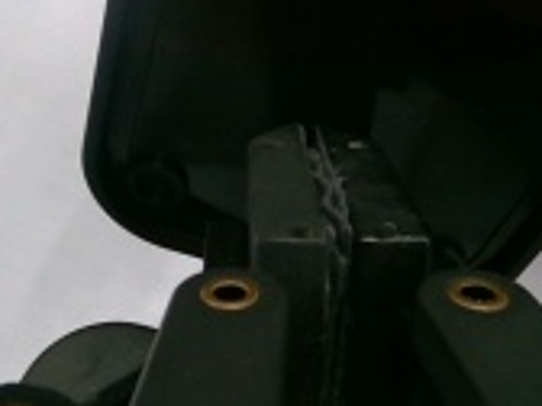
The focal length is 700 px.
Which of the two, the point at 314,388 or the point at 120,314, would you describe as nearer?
the point at 314,388

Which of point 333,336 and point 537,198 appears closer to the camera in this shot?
point 333,336

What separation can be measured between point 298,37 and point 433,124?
0.069ft

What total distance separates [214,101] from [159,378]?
42 mm

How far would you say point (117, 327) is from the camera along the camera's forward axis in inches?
4.27

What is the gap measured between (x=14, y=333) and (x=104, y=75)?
0.399 ft

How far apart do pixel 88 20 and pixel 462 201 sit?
0.20 m

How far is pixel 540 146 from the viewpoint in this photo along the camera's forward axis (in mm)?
98

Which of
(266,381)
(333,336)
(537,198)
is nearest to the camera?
(266,381)

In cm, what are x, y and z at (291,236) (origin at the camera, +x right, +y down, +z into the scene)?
(0.2, 0.4, 7.8)

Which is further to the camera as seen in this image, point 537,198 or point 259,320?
point 537,198

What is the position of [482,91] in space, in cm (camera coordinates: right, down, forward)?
(2.8, -1.5, 9.5)

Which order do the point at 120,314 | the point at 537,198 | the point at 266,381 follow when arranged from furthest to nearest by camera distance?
the point at 120,314, the point at 537,198, the point at 266,381

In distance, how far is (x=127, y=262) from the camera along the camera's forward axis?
214 mm

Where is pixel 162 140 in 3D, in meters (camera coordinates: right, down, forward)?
(-0.017, -0.010, 0.107)

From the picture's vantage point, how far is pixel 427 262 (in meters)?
0.08

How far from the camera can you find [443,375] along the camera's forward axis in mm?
69

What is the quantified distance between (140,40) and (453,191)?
0.153 ft

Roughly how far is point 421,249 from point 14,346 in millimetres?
150

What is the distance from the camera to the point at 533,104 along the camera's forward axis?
3.71 inches

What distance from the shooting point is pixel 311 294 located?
80mm

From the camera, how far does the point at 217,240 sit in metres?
0.10

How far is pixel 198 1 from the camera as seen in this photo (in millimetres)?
90
